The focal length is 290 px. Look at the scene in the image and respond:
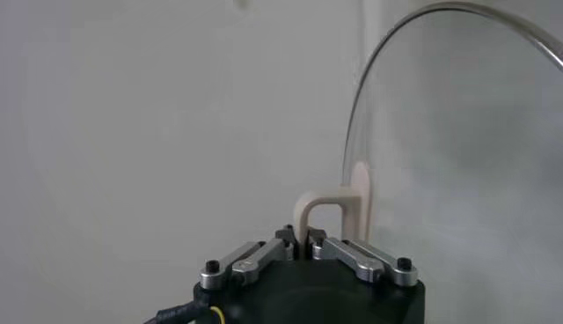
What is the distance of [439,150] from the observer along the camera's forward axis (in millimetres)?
297

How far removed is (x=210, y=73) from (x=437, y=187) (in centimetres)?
41.1

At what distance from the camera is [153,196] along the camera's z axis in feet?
1.87

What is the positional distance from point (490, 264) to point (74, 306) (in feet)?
2.54

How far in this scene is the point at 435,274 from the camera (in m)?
0.33

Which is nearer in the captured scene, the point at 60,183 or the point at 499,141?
the point at 499,141

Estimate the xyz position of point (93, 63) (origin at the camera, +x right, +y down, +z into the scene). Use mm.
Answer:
(-343, -181, 515)

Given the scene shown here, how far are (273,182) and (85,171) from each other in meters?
0.37

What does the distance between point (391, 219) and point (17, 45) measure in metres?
0.71

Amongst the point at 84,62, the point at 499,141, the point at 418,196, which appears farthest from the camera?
the point at 84,62

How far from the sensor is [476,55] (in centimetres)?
23.0

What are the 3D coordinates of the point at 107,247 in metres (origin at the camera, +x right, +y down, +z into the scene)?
(-0.366, 0.172, 0.594)

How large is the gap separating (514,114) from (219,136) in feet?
1.47

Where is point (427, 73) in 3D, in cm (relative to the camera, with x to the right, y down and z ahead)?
(15.2, -9.7, 30.6)

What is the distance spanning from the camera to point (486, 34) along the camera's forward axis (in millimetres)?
216

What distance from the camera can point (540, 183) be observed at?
18.4cm

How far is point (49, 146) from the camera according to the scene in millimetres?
547

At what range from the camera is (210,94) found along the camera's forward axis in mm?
529

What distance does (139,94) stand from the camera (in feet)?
1.73

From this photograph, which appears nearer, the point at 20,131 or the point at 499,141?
the point at 499,141

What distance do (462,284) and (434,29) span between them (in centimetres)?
25.2

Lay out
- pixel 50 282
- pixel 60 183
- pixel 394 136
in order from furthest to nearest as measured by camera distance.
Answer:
pixel 50 282 > pixel 60 183 > pixel 394 136

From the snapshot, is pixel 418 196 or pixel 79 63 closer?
pixel 418 196
